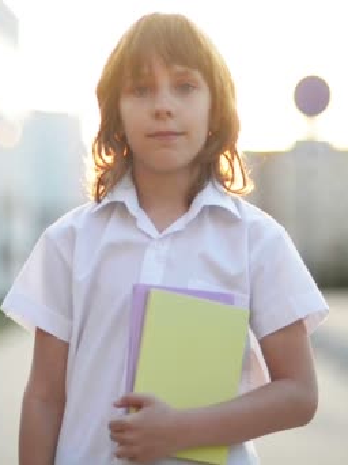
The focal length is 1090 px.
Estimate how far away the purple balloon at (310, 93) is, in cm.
894.5
